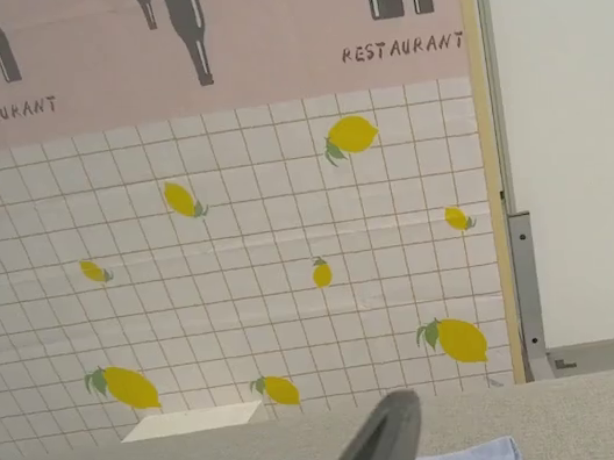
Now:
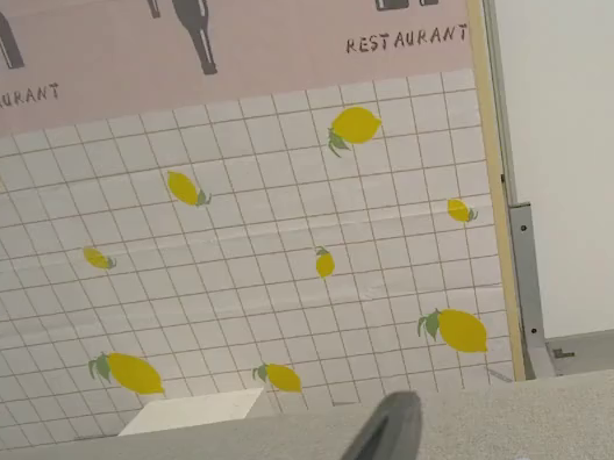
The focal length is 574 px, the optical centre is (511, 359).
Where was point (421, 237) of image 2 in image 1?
[419, 246]
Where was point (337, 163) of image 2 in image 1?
[334, 172]
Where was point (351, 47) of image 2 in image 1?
[347, 56]
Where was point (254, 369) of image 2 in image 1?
[251, 382]
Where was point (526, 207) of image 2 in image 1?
[524, 216]
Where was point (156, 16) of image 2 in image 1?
[153, 28]
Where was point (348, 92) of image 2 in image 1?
[344, 101]
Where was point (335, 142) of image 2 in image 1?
[332, 151]
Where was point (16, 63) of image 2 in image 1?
[14, 76]
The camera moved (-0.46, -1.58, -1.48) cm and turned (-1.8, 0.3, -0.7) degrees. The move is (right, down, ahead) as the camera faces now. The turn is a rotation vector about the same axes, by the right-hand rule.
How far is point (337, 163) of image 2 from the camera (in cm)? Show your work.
In image 1: (334, 172)
Lens distortion: small
Without the rotation = (334, 172) rotated by (1.8, -0.3, 0.7) degrees = (331, 149)
Shift in y = 149 − 163 = -14 px
Pixels from centre = 149 − 359 = -210 px
Depth = (focal length × move down − pixels from centre × move ahead) / shift = (574 × (-1.58) − (-210) × (-1.48)) / (-14) = (-906.92 − 310.8) / (-14) = -1217.72 / (-14) = 87.0 cm
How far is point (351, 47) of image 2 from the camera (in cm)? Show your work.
In image 1: (347, 56)
Lens distortion: small
Without the rotation = (347, 56) rotated by (1.8, -0.3, 0.7) degrees = (345, 30)
Shift in y = 30 − 47 = -17 px
Pixels from centre = 30 − 359 = -329 px
Depth = (focal length × move down − pixels from centre × move ahead) / shift = (574 × (-1.58) − (-329) × (-1.48)) / (-17) = (-906.92 − 486.92) / (-17) = -1393.84 / (-17) = 82.0 cm
